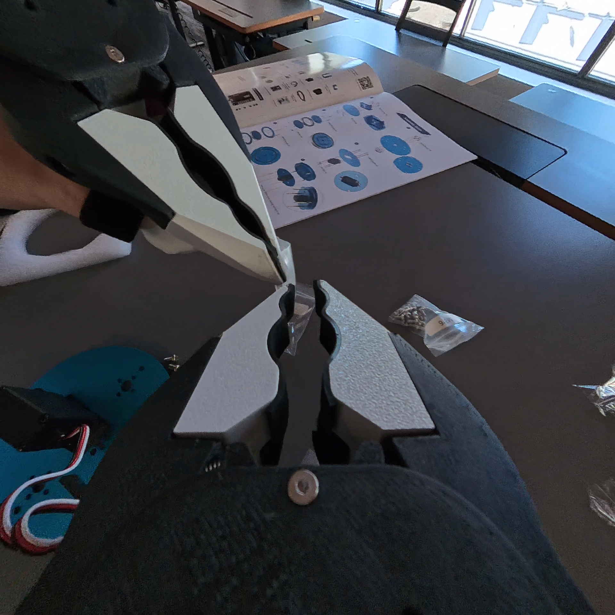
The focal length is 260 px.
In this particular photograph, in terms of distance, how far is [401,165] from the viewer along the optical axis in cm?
32.4

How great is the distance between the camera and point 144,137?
0.104 metres

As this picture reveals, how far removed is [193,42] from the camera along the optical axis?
3.499m

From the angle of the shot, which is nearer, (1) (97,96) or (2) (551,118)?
(1) (97,96)

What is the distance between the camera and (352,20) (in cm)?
192.8

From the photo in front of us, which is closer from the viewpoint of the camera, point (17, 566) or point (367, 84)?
point (17, 566)

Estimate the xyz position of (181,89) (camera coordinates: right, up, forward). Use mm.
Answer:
(-58, 100, 118)

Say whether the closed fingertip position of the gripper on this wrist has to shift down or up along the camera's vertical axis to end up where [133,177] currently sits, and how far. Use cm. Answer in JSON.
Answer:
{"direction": "up", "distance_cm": 3.7}

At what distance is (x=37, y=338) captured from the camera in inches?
8.53

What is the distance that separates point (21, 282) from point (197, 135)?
0.852ft

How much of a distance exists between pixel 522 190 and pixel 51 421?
0.461 meters

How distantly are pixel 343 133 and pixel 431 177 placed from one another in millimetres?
141

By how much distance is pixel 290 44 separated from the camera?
66.04 inches

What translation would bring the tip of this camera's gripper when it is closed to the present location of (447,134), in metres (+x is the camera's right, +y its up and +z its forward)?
(0.195, 0.226, 0.203)

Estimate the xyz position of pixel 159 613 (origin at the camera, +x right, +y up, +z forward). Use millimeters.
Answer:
(-21, -44, 37)

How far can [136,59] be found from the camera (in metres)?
0.104

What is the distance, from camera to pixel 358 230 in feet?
0.884

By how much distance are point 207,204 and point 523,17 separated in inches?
153.35

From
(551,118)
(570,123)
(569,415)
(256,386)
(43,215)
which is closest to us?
(256,386)

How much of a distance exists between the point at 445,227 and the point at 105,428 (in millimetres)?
339

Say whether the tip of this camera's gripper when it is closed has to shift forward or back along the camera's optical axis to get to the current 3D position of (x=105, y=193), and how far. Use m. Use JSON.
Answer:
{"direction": "back", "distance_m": 0.054}

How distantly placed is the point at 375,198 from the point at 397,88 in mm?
284

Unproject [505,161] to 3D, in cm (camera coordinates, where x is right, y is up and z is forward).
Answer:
(24.8, 18.3, 32.3)

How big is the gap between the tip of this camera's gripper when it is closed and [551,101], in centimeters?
184.9

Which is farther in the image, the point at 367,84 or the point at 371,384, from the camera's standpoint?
the point at 367,84

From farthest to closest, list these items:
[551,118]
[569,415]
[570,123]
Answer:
[570,123] > [551,118] > [569,415]

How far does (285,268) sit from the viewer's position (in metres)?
0.149
